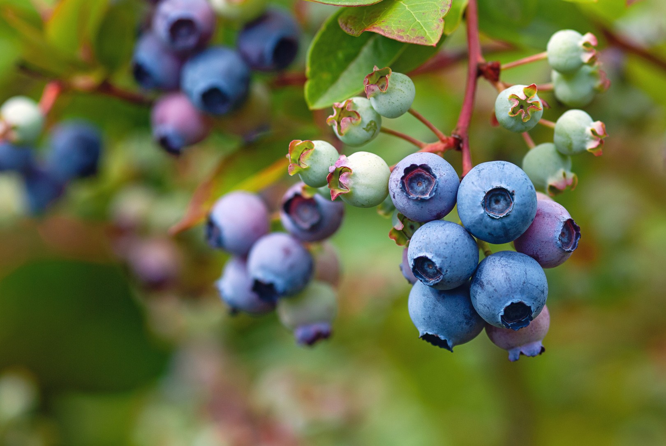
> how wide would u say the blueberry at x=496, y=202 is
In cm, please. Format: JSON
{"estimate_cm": 1.4}
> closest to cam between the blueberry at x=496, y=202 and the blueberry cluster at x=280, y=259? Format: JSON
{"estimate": "blueberry"}
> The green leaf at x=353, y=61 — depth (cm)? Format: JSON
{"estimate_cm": 17.7}
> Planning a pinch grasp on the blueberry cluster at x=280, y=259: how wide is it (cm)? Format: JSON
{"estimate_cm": 3.2}
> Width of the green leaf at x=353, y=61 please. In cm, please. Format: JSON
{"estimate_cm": 1.7}
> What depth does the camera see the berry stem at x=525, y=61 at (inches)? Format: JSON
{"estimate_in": 6.9}
